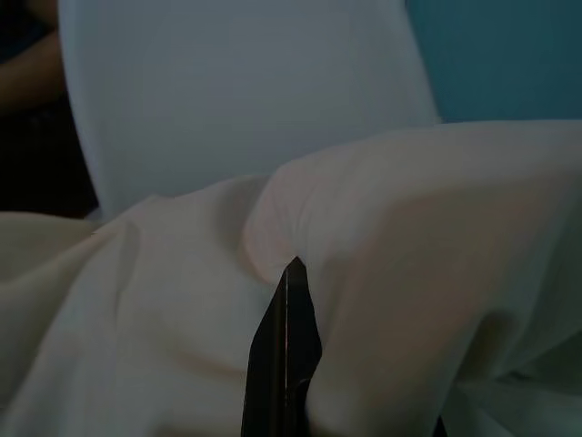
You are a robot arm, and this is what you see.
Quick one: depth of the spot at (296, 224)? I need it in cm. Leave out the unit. 10.1
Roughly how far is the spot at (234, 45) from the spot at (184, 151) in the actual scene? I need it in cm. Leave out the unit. 11.3
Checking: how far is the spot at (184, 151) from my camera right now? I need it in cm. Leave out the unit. 37.0
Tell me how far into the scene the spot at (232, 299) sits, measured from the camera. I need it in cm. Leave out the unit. 11.3
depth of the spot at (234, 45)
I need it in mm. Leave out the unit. 328
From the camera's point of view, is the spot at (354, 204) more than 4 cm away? yes
